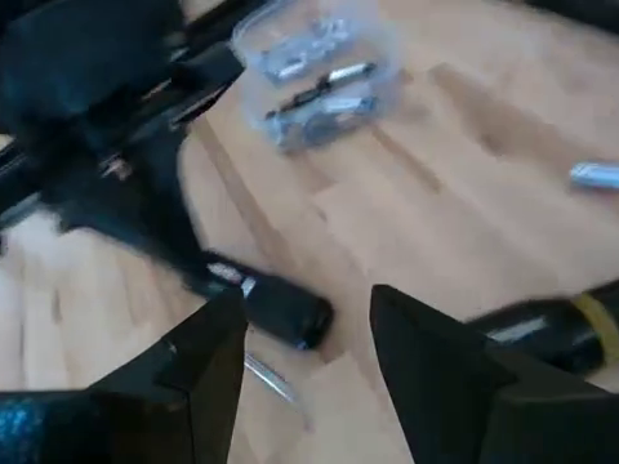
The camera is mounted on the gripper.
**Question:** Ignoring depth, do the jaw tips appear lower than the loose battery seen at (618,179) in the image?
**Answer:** Yes.

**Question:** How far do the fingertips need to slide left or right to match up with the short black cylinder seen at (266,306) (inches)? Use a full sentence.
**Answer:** The lateral move that lines the hand up with the short black cylinder seen at (266,306) is 0.6 in to the left.

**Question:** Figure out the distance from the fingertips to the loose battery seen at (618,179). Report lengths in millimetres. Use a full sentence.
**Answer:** The gap from the gripper tips to the loose battery seen at (618,179) is around 268 mm.

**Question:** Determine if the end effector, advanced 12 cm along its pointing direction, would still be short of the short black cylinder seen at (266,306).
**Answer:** Yes.

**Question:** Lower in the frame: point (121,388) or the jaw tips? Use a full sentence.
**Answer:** Point (121,388) is lower in the frame.

